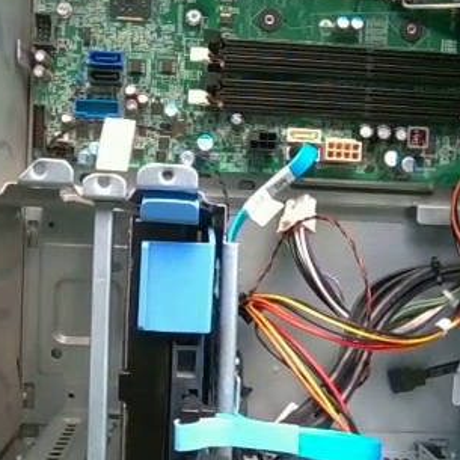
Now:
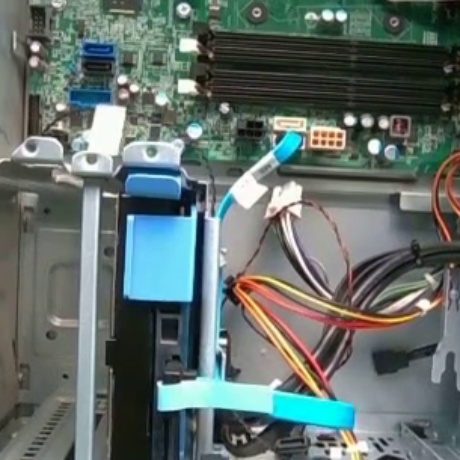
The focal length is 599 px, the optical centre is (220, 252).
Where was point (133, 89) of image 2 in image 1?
[141, 100]
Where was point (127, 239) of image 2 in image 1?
[142, 266]
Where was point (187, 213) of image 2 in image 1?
[205, 238]
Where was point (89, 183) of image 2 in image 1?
[101, 206]
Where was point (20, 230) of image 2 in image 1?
[24, 244]
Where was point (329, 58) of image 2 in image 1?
[344, 66]
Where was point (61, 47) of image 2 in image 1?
[66, 55]
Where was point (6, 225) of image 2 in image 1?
[10, 241]
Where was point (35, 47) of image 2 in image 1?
[40, 56]
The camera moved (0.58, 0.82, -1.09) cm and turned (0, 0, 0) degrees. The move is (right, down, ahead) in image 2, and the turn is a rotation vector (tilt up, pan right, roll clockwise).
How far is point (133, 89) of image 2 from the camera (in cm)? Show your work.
Same point in image 1: (141, 100)
Lens distortion: small
Corrected for the turn = (141, 100) rotated by (0, 0, 0) degrees = (141, 100)
Disparity in y = 100 − 89 = 11 px
Pixels from centre = 100 − 252 = -152 px
Depth = (focal length × move down − pixels from centre × move ahead) / disparity = (599 × 0.82 − (-152) × (-1.09)) / 11 = (491.18 − 165.68) / 11 = 325.5 / 11 = 29.6 cm
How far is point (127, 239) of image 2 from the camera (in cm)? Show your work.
Same point in image 1: (142, 266)
Lens distortion: small
Corrected for the turn = (142, 266) rotated by (0, 0, 0) degrees = (142, 266)
Disparity in y = 266 − 239 = 27 px
Pixels from centre = 266 − 252 = 14 px
Depth = (focal length × move down − pixels from centre × move ahead) / disparity = (599 × 0.82 − 14 × (-1.09)) / 27 = (491.18 − (-15.26)) / 27 = 506.44 / 27 = 18.8 cm
